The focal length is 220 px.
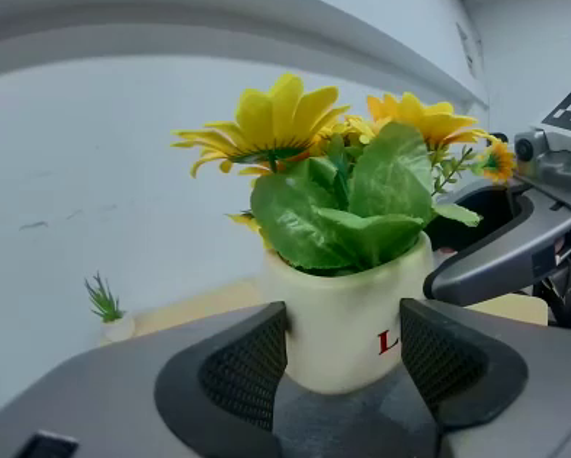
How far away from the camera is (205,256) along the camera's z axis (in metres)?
0.555

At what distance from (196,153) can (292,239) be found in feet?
1.656

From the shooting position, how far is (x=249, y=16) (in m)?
0.491

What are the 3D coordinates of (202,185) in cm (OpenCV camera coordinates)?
(-20.2, -10.0, 53.1)

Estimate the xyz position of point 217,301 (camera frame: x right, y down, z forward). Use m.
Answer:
(-0.155, 0.162, 0.501)

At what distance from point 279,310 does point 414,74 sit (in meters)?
1.434

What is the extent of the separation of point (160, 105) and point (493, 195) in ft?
2.050

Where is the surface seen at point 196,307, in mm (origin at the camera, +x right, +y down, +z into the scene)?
(-198, 173, 490)

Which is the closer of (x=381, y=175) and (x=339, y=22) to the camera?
(x=381, y=175)

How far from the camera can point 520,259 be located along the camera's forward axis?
6.9 cm

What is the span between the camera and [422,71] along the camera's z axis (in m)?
0.883

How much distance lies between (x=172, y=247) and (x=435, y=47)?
155.6 cm

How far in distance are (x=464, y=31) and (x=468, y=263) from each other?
107.66 inches

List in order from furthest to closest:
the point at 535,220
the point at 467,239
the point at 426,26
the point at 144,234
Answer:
the point at 426,26
the point at 144,234
the point at 467,239
the point at 535,220

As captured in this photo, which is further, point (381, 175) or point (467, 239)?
point (467, 239)

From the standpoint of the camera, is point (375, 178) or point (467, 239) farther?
point (467, 239)

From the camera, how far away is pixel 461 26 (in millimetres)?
1109

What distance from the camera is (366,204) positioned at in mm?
88

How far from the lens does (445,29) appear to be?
901mm

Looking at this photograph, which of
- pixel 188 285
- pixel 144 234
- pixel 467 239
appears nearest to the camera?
pixel 467 239

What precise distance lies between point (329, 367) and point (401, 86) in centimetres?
125.4

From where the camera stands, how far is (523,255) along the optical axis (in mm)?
68

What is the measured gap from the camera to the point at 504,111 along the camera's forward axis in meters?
1.422
